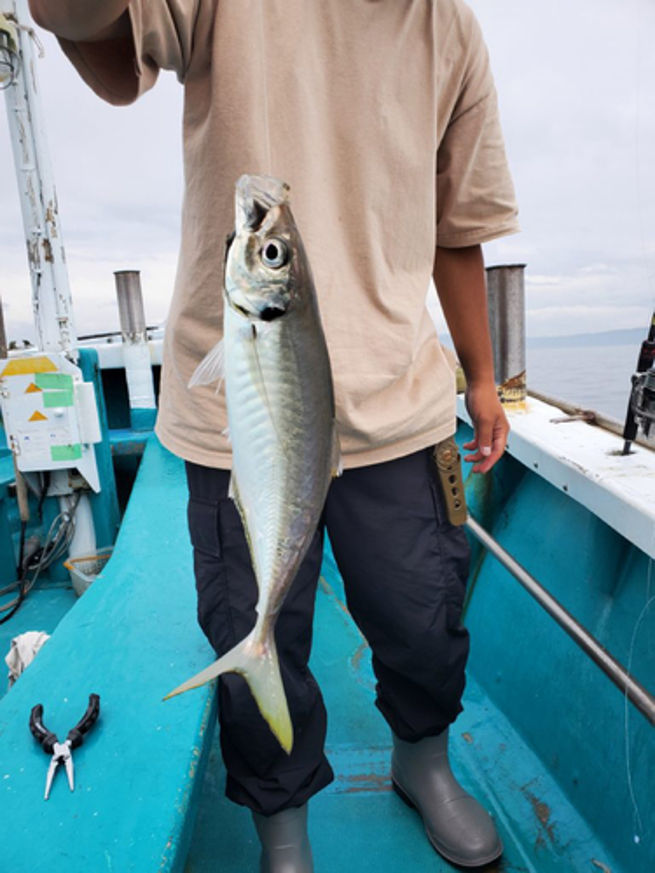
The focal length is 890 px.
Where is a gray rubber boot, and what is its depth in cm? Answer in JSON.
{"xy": [444, 802], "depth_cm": 144.3}
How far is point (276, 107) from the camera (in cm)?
115.4
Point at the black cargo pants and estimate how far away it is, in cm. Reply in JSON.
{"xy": [379, 599], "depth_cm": 132.3}
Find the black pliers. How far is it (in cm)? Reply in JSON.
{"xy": [62, 746], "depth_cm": 121.4}
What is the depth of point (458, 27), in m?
1.27
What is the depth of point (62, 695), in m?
1.34
